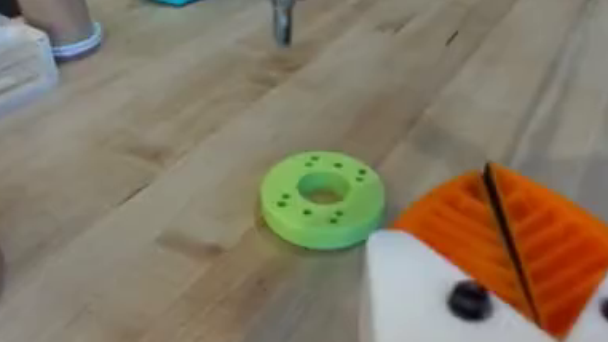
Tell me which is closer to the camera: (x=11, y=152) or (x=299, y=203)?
(x=299, y=203)

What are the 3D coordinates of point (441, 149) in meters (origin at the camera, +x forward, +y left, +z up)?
(0.486, -0.117, 0.018)

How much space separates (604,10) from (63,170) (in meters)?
0.68

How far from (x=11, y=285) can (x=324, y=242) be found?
0.631ft

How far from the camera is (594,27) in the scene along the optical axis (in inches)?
27.39

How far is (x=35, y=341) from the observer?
0.33 meters

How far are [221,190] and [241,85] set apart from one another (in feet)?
0.50

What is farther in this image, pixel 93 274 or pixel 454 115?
pixel 454 115

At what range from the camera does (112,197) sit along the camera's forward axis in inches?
16.86

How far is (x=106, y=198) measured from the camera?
0.43 m

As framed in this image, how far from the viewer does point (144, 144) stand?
18.82 inches

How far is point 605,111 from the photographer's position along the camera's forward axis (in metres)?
0.54

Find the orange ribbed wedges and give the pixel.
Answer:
(511, 245)

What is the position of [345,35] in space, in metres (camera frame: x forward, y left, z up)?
(0.649, -0.047, 0.151)

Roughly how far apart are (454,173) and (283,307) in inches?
7.47

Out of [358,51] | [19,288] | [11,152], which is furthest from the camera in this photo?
[358,51]

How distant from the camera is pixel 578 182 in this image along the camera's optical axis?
1.489 feet

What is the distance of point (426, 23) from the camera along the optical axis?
68.5 centimetres

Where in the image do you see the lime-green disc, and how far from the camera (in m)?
(323,198), 0.425 m
